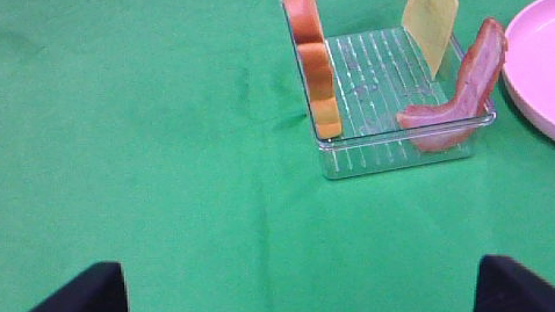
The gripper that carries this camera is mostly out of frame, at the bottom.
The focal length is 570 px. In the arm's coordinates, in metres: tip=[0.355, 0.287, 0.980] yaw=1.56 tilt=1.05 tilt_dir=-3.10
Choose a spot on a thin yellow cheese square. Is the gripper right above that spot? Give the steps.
Thin yellow cheese square: pixel (431, 13)
Going straight down, the gripper lands: below the picture
Error right in the picture ≈ 0.104 m
Error up in the picture ≈ 0.357 m
Picture right, in the arm's axes = (cos(yaw), sin(yaw)) = (cos(1.56), sin(1.56)) = (0.011, 1.000)
Picture up, in the arm's axes = (-sin(yaw), cos(yaw)) = (-1.000, 0.011)
Move = error right * picture right + error up * picture up = 0.104 * (0.011, 1.000) + 0.357 * (-1.000, 0.011) = (-0.356, 0.108) m
Target = tip + move = (0.355, 0.287) + (-0.356, 0.108) = (-0.001, 0.395) m
Length of the move = sqrt((-0.356)^2 + 0.108^2) = 0.372 m
Lined up (within 0.02 m)? 0.372 >= 0.02, so no
